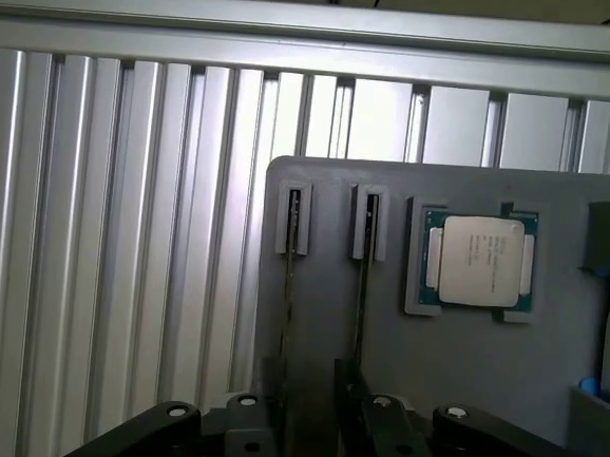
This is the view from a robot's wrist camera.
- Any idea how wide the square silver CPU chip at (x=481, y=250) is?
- 3.7 centimetres
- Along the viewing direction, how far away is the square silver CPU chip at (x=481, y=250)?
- 19.5 centimetres
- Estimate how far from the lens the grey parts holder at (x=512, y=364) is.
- 20.8 centimetres
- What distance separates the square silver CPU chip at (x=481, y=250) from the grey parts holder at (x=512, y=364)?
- 6.3 centimetres
